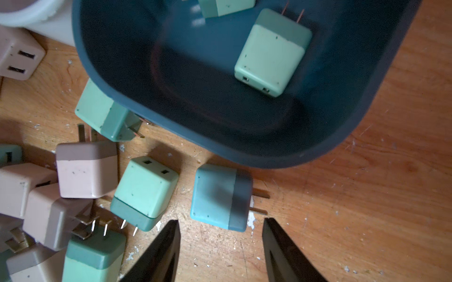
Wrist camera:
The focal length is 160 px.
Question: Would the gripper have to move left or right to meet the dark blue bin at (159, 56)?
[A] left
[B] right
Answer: [A]

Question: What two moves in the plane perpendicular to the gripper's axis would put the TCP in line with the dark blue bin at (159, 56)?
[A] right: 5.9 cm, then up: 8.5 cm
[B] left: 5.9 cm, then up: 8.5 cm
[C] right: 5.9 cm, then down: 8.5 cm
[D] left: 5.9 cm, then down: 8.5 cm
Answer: [B]

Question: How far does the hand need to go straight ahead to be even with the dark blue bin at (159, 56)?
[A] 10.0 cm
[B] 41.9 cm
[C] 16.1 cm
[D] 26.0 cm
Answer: [A]

